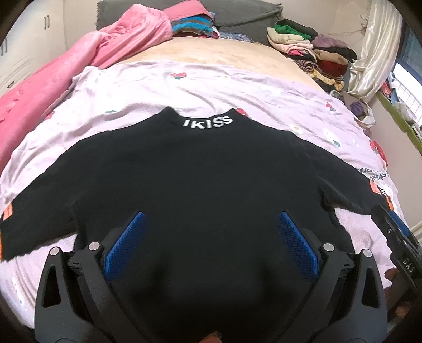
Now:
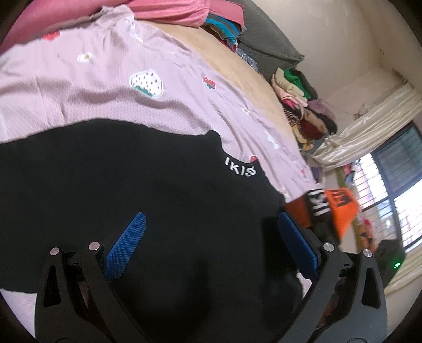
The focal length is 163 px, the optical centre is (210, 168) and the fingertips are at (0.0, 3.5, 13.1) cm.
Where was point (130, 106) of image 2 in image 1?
[102, 125]
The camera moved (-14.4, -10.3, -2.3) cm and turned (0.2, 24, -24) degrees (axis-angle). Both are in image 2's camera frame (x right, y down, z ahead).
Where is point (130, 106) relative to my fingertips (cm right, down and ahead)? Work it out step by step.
Match in image 1: (102, 125)
Lens distortion: too large to triangulate
Depth ~ 18.9 cm
Right of the camera ~ -10.7 cm
Down from the camera ~ -8.3 cm
Offset = (right, down, depth) - fingertips = (-10.7, -8.3, 18.9) - (0.0, 3.5, 13.1) = (-10.7, -11.8, 5.8) cm
Between the fingers? no
